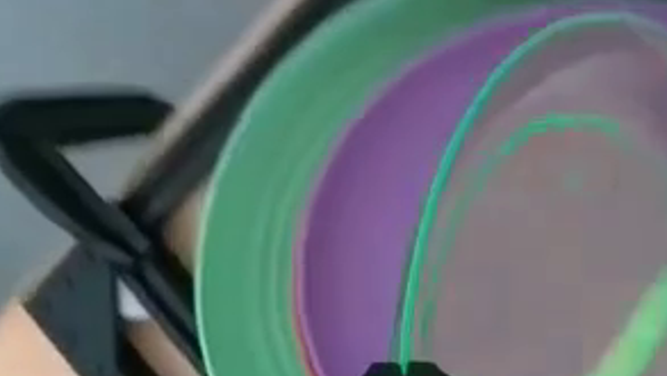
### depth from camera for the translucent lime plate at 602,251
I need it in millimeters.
260 mm.

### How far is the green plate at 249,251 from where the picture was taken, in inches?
11.9 in.

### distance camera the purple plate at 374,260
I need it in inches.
11.1 in.

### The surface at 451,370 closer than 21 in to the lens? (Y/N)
Y.

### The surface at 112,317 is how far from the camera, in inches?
14.0 in.

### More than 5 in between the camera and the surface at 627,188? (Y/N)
Y.

